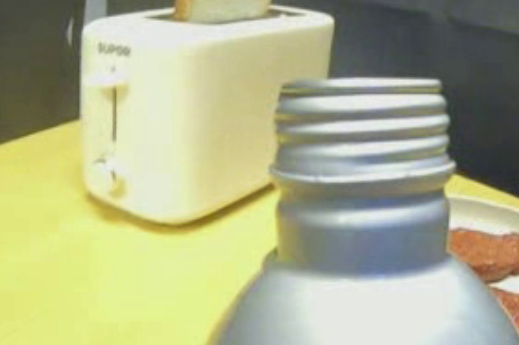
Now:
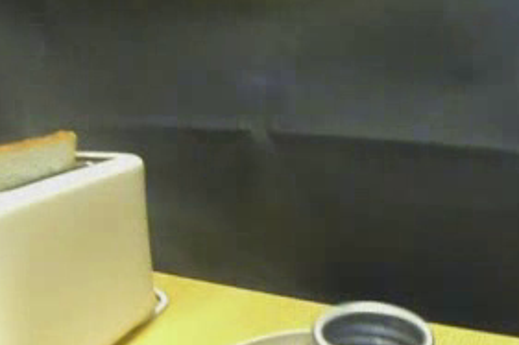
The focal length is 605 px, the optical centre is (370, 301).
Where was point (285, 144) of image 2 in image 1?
[467, 37]
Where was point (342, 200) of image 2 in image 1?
[512, 97]
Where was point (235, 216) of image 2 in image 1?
hidden
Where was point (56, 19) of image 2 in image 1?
out of view
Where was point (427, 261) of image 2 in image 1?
out of view
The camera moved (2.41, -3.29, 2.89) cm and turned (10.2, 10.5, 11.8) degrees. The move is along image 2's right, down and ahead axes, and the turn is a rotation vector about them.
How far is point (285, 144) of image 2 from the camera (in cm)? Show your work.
In image 1: (467, 37)
Lens distortion: too large to triangulate
Depth by eye ≈ 65.8 cm
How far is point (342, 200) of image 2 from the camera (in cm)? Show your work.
In image 1: (512, 97)
Lens distortion: too large to triangulate
Depth by eye ≈ 66.3 cm
